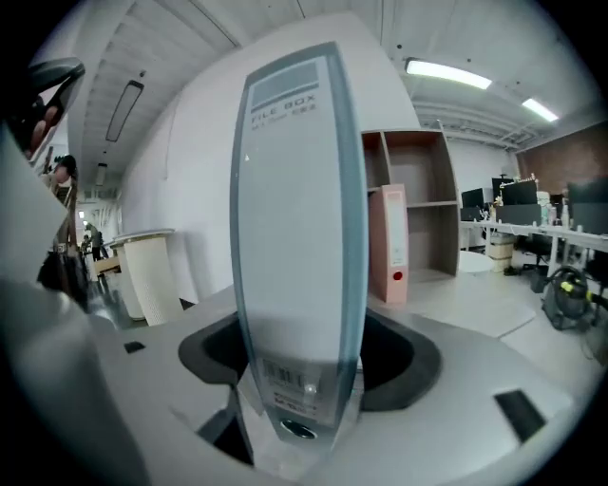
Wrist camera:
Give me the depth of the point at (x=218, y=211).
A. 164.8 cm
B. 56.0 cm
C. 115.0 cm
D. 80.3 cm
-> D
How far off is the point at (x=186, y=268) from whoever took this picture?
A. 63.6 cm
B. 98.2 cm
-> B
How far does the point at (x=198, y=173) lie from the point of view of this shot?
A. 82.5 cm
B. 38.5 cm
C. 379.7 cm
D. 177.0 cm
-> A
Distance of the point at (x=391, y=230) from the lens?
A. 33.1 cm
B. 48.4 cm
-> A
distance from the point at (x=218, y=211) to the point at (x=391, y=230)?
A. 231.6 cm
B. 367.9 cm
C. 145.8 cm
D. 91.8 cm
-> D
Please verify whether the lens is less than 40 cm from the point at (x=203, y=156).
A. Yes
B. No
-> B
